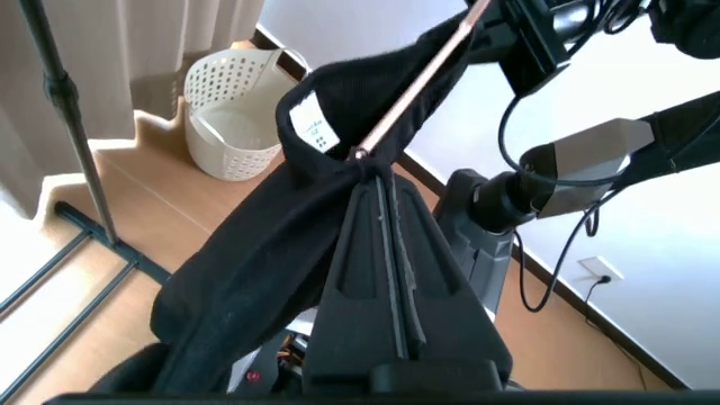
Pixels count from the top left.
### From where this photo was taken, how far away is point x=673, y=327?
around 1.84 metres

### From where this photo was taken, how far away is point x=162, y=99?
around 1.23 metres

### From where this photo was taken, how far away is point x=470, y=239?
around 0.58 metres

### From where this photo was taken, how far away is point x=600, y=47?
around 1.15 metres

### From where this photo was taken, how far away is point x=560, y=365?
around 1.82 metres

